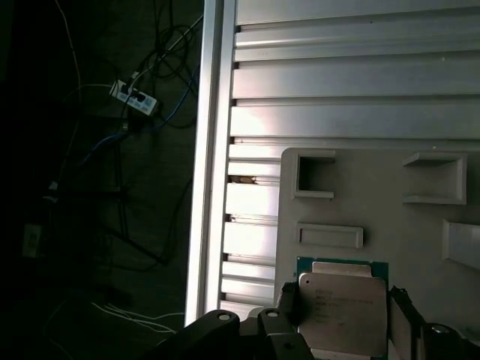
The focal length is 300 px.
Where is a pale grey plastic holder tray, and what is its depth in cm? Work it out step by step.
Location: (367, 205)
Endpoints: (277, 232), (446, 240)
Size in pixels = sqrt((446 - 277)^2 + (240 - 232)^2) = 169 px
Physical size: about 13.3 cm
Distance from the camera = focal length * physical size / size in pixels = 300 * 13.3 / 169 = 23.6 cm
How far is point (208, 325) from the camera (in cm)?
10.3
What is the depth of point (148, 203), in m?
1.083
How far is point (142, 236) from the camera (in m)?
1.080
